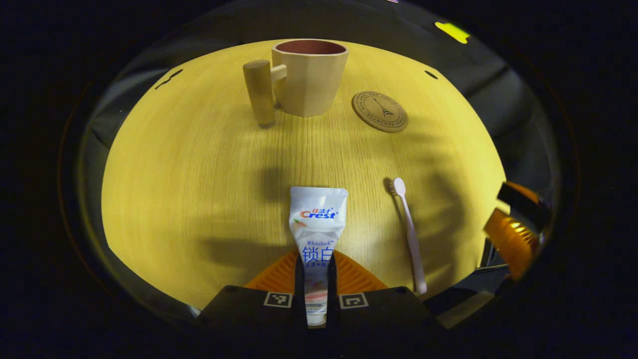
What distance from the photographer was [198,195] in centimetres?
14.5

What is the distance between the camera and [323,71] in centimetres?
11.2

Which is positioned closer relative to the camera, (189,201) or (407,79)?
(189,201)

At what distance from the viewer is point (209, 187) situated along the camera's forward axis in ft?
0.49

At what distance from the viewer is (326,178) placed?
0.536ft

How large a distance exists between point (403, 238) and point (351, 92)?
238 mm

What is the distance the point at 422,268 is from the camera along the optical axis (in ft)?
0.44

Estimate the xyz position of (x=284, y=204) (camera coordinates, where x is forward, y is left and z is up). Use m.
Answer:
(0.151, 0.032, -0.023)

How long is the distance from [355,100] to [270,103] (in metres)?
0.13

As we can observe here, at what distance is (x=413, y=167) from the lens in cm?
18.0

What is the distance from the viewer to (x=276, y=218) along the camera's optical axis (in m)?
0.15

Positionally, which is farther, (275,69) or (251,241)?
(251,241)

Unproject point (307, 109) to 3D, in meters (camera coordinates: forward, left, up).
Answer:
(0.168, 0.012, 0.098)

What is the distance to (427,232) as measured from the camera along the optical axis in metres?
0.16

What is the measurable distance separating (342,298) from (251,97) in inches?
7.21

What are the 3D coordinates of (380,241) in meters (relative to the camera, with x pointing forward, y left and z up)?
(0.150, -0.067, -0.069)

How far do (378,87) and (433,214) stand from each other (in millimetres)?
248

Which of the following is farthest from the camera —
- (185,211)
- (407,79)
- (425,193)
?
(407,79)

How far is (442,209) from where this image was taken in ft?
0.56

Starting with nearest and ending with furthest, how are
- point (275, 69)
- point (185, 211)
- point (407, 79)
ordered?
point (275, 69) → point (185, 211) → point (407, 79)

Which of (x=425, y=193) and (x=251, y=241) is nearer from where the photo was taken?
(x=251, y=241)

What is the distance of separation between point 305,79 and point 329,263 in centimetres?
18.9

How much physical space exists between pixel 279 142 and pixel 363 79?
0.682 feet
